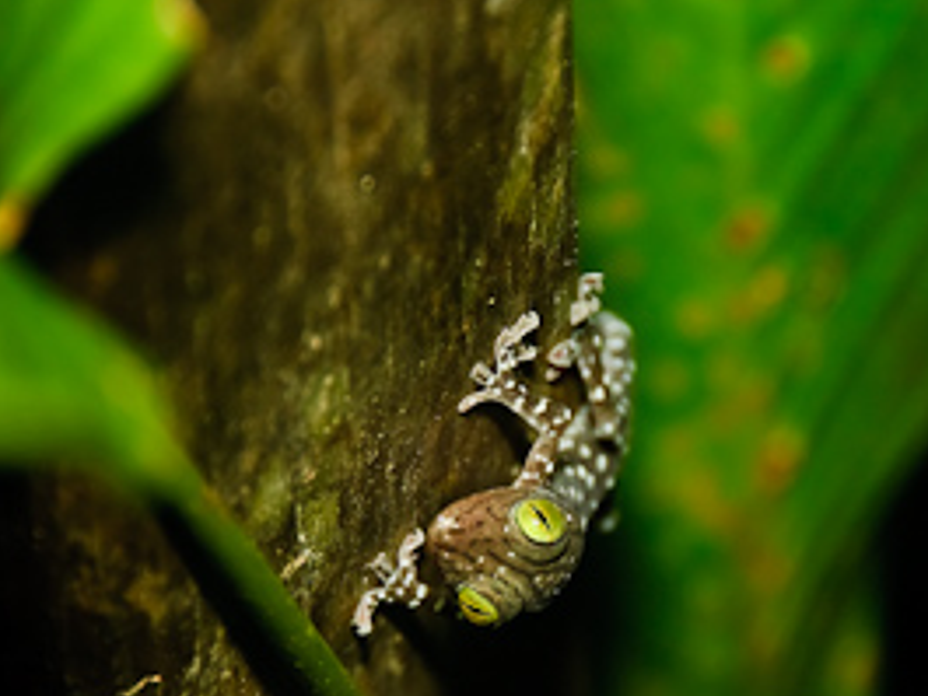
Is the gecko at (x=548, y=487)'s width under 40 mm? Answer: yes
